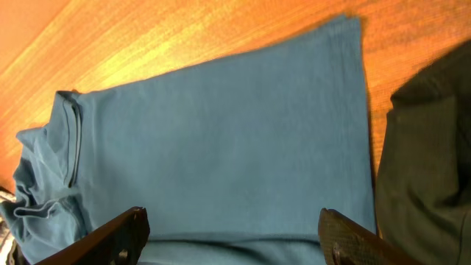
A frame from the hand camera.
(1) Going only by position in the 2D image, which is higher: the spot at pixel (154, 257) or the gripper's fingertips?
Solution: the gripper's fingertips
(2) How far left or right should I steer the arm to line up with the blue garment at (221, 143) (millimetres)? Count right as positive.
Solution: -15
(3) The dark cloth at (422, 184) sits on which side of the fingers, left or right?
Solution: right
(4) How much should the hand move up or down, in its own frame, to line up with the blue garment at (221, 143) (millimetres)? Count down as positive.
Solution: 64
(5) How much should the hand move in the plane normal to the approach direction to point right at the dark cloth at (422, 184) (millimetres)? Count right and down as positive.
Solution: 141, 38
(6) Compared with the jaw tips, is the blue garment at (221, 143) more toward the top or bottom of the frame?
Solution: top
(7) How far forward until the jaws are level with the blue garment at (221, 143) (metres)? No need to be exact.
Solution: 0.19
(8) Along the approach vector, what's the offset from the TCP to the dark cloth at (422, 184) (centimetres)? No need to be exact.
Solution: 7
